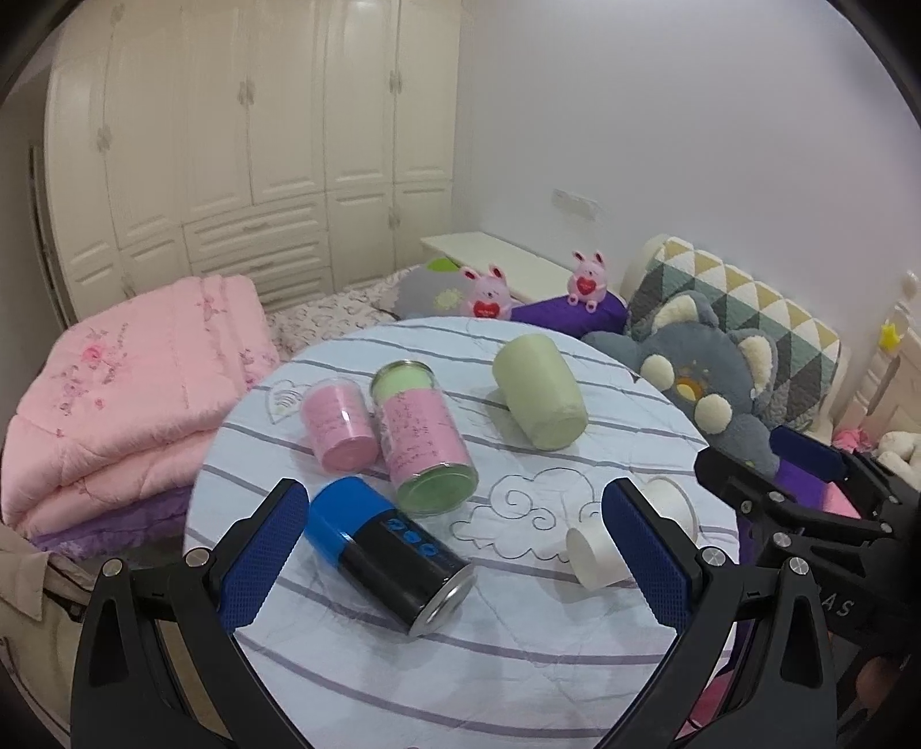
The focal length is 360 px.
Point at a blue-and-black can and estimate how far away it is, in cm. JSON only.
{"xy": [388, 558], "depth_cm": 18.7}
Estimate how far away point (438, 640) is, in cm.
18.9
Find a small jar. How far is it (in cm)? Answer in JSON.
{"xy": [433, 474], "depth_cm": 24.6}
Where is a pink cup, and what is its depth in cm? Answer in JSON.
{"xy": [334, 412], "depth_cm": 28.8}
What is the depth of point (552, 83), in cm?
108.5
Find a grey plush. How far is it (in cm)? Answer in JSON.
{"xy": [705, 355], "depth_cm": 68.8}
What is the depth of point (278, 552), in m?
0.09
